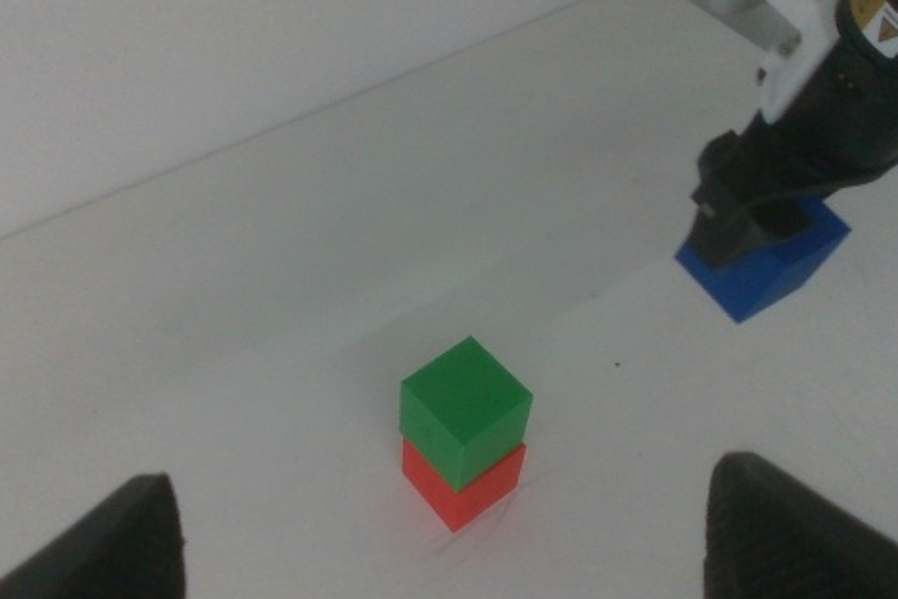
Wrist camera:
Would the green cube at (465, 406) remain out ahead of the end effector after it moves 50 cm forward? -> no
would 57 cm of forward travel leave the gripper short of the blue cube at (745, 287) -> no
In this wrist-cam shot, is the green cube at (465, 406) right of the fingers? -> yes
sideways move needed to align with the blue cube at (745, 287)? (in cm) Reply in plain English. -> 14.8 cm right.
